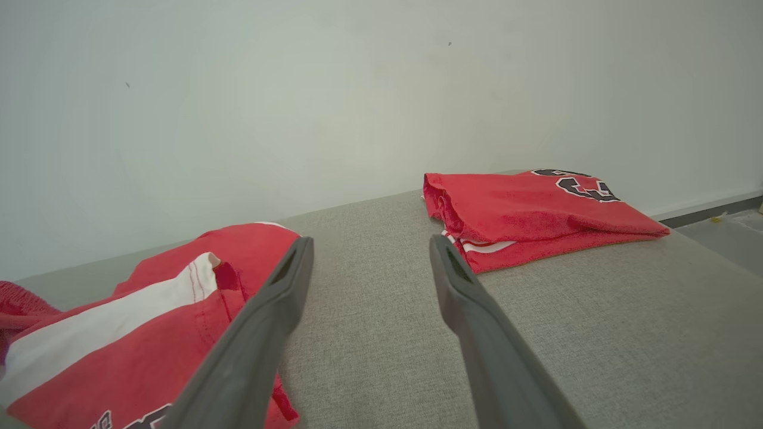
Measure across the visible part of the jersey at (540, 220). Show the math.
True span ≈ 20.5 cm
Endpoints: (444, 224), (646, 216)
Apparent span = √((646 − 444)² + (224 − 216)²) = 202 px
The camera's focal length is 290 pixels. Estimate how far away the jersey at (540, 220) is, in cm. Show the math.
Depth = focal length × true span / apparent span = 290 × 20.5 / 202 = 29.4 cm
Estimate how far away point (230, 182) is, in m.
0.582
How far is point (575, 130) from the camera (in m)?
0.610
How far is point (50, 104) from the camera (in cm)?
49.0
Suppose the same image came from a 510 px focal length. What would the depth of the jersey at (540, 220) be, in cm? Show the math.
Depth = focal length × true span / apparent span = 510 × 20.5 / 202 = 51.8 cm
